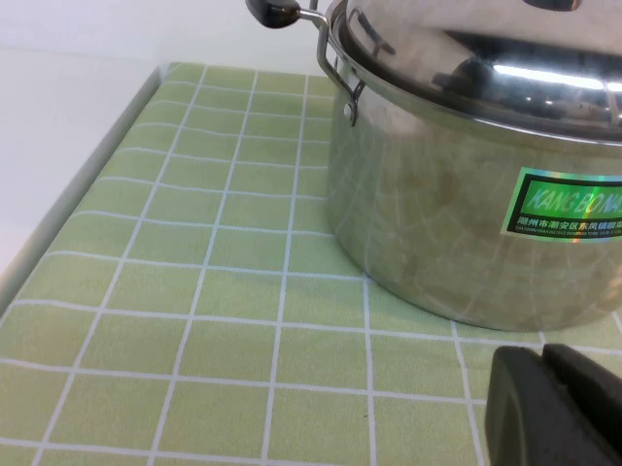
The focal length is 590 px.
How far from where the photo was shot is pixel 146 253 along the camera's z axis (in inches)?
15.18

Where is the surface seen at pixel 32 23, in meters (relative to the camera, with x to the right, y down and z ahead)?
(-0.277, -0.219, 0.595)

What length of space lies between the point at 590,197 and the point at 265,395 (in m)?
0.183

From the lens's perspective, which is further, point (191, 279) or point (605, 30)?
point (191, 279)

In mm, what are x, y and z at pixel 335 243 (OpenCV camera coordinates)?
(19, 2, 400)

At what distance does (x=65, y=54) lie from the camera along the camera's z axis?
614mm

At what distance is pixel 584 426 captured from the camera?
0.264ft

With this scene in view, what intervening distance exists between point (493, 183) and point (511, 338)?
0.109 metres

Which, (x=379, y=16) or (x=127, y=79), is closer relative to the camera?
(x=379, y=16)

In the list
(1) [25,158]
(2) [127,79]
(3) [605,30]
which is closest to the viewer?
(3) [605,30]

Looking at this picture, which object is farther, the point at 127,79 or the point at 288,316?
the point at 127,79

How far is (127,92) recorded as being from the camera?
1.833 ft

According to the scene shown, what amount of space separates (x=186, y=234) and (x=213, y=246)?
0.023m

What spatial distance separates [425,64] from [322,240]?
15.6cm

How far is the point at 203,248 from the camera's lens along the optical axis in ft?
1.286

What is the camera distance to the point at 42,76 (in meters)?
0.578

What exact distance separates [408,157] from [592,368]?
0.208 m

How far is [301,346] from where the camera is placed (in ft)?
1.077

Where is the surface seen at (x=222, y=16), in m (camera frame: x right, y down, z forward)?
(-0.083, -0.218, 0.573)

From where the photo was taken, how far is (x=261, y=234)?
1.329ft

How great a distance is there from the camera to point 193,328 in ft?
1.101

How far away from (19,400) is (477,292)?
0.243 metres

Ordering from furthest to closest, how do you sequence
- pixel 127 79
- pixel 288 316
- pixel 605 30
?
pixel 127 79 → pixel 288 316 → pixel 605 30
